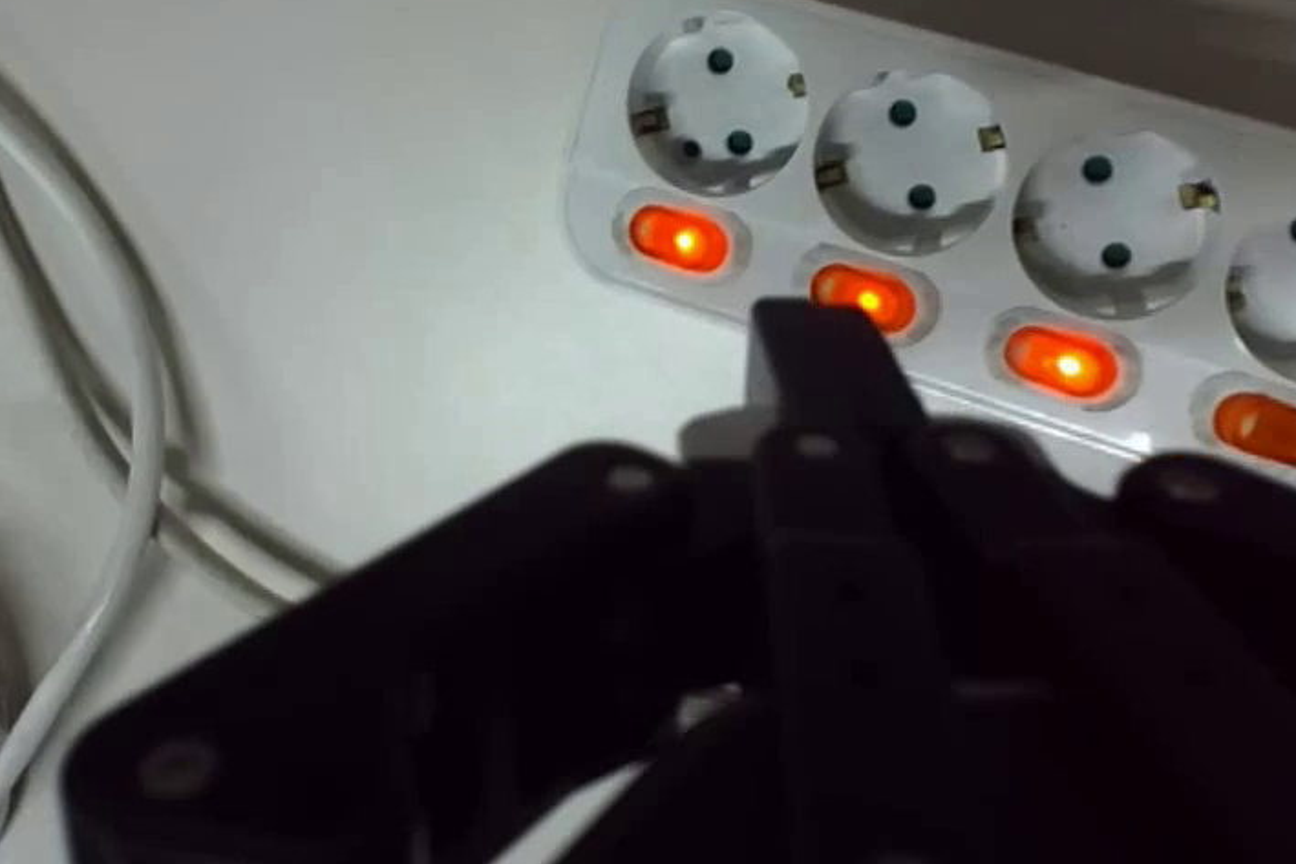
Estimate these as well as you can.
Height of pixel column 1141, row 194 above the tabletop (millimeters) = 33
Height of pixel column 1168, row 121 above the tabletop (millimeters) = 40
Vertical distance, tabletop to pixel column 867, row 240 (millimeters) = 41
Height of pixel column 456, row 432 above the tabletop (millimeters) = 0
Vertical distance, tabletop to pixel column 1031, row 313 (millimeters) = 43
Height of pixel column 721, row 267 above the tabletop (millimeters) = 41
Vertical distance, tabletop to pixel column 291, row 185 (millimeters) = 0
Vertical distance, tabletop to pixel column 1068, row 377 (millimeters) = 43
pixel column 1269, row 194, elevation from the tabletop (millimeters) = 40
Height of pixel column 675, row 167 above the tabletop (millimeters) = 34
